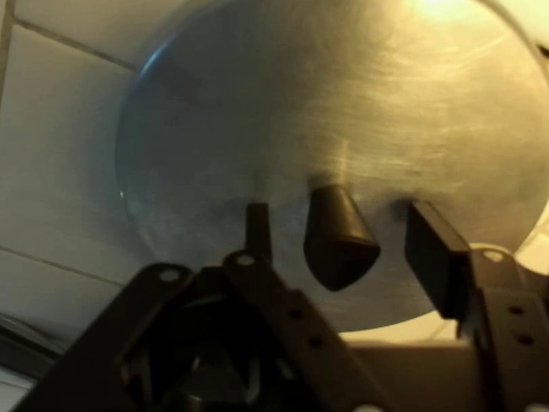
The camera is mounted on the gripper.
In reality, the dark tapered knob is 2.0 cm wide.
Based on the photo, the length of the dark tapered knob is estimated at 3.1 cm.
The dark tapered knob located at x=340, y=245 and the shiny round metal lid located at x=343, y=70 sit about 5.0 cm from each other.
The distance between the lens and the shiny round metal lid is 14.2 cm.
